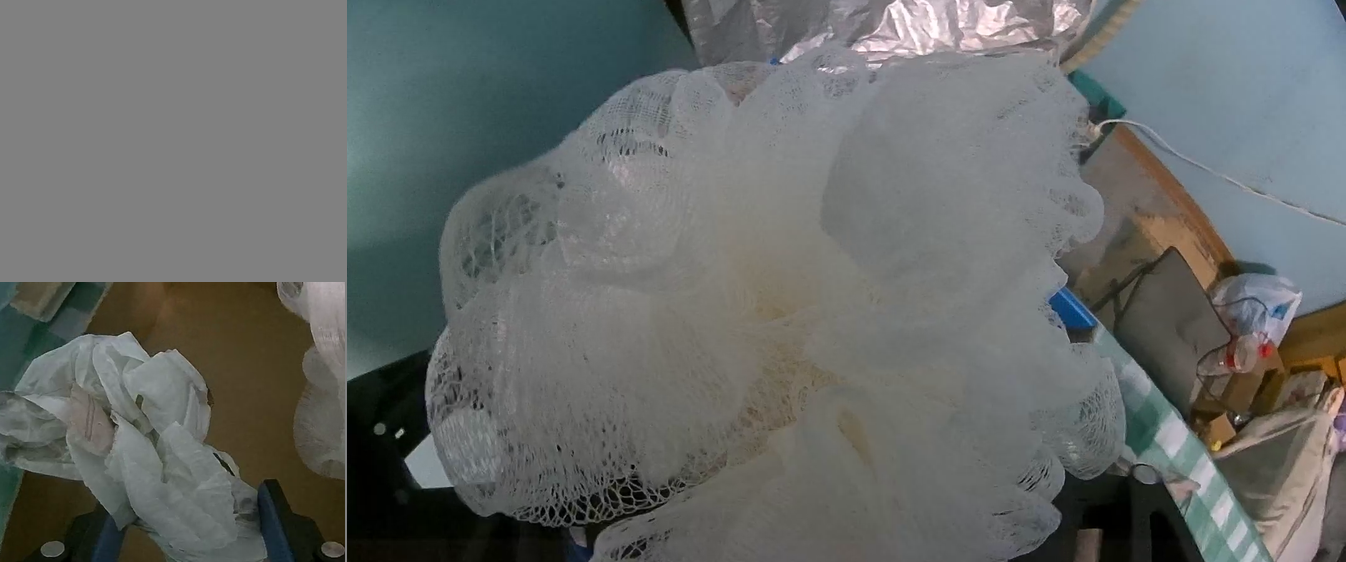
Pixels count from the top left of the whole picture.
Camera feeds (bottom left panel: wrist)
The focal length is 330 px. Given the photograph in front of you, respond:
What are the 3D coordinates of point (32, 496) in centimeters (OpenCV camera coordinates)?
(-7.2, 3.9, 15.3)

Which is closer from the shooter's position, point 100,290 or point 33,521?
point 33,521

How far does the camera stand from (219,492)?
10.1 centimetres

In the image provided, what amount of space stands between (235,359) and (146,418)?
0.570 ft

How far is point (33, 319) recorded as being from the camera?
0.261 metres

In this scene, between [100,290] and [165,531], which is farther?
[100,290]

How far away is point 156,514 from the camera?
0.099 m

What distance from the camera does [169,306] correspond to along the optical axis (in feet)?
0.883

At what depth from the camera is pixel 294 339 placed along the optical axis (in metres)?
0.265

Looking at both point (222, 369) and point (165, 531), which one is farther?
point (222, 369)

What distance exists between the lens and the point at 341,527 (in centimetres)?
23.8

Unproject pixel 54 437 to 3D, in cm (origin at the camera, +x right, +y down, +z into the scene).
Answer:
(-4.0, 0.6, 10.7)

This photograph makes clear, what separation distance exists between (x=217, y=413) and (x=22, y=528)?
0.545 feet

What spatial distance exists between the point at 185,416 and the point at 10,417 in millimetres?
60

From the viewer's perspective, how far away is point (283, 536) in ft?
0.272

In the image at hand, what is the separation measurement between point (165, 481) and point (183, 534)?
0.060 ft

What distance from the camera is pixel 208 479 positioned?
10.2 centimetres
